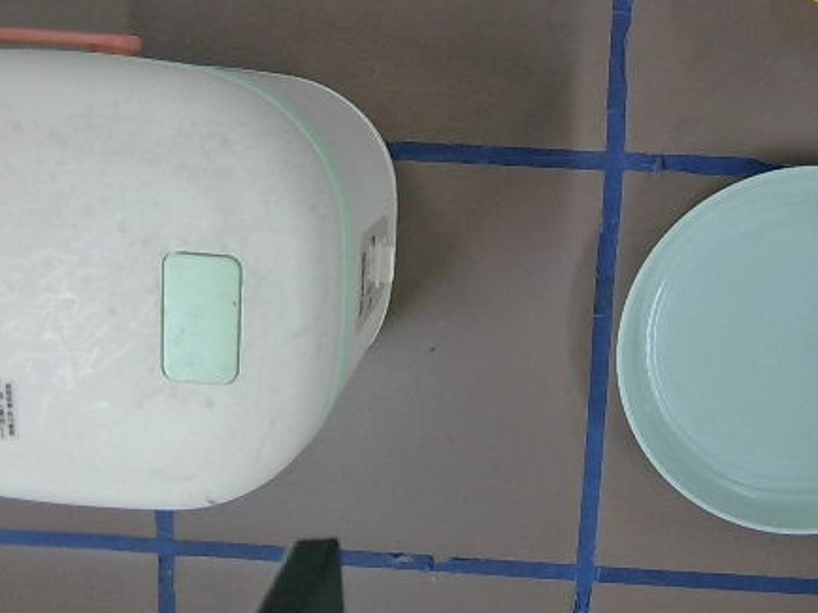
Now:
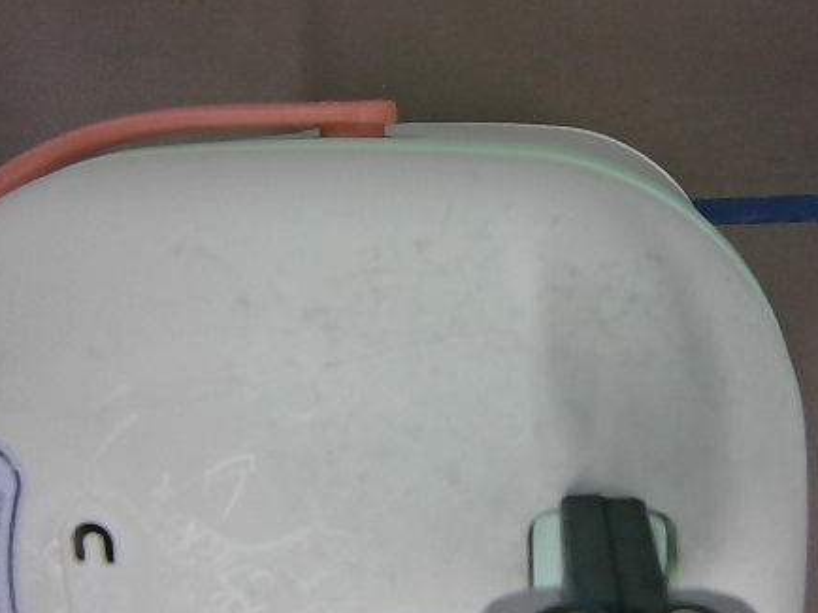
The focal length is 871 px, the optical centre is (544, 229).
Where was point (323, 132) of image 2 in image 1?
[92, 49]
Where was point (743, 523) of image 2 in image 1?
[279, 268]
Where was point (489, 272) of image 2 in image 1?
[149, 121]
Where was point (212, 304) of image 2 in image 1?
[0, 126]
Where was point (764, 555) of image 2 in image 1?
[291, 288]
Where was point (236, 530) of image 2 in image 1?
[4, 251]
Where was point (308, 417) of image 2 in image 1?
[47, 190]
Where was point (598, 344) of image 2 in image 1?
[203, 163]
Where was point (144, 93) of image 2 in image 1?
[12, 27]
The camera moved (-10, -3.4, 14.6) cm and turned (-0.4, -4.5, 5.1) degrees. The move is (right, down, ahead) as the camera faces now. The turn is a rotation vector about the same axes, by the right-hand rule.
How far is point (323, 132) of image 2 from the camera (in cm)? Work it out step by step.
In image 1: (92, 49)
Lens distortion: small
With the camera's turn undone = (92, 49) rotated by (0.4, 4.5, -5.1) degrees = (161, 86)
Shift in x = 161 - 323 = -162 px
Pixels from centre = 161 - 544 = -383 px
Depth = (focal length · move right - pixels from centre · move ahead) / shift = (871 · (-10) - (-383) · 14.6) / (-162) = (-8710 - (-5591.8)) / (-162) = -3118.2 / (-162) = 19.2 cm
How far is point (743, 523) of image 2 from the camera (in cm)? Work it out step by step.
In image 1: (279, 268)
Lens distortion: small
With the camera's turn undone = (279, 268) rotated by (0.4, 4.5, -5.1) degrees = (356, 281)
Shift in x = 356 - 743 = -387 px
Pixels from centre = 356 - 544 = -188 px
Depth = (focal length · move right - pixels from centre · move ahead) / shift = (871 · (-10) - (-188) · 14.6) / (-387) = (-8710 - (-2744.8)) / (-387) = -5965.2 / (-387) = 15.4 cm
